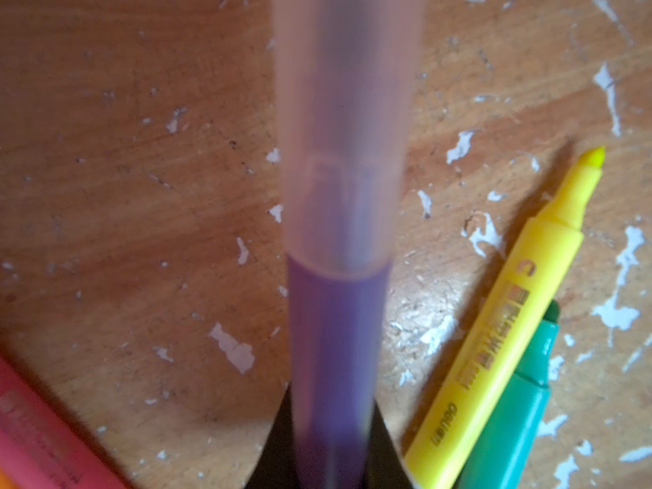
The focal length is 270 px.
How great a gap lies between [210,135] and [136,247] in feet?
0.142

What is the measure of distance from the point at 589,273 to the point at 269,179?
0.119 metres

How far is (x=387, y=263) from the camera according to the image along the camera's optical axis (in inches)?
3.77

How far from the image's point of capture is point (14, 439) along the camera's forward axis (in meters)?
0.087

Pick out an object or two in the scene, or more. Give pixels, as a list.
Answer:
- purple pen (330,360)

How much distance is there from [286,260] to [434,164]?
5.8cm

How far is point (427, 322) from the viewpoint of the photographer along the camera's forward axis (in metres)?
0.102

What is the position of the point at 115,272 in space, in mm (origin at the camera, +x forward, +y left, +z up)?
(93, 71, -9)

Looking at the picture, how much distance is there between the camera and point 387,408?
10.6cm

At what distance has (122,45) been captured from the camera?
0.082 metres

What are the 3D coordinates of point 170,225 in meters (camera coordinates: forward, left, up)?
(0.091, 0.052, 0.006)

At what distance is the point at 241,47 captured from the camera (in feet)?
0.274

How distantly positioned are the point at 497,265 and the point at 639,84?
0.073 metres

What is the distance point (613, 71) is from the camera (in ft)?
0.298

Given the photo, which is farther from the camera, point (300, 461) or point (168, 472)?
point (168, 472)

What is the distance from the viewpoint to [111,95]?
84 millimetres

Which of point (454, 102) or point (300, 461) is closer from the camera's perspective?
point (300, 461)
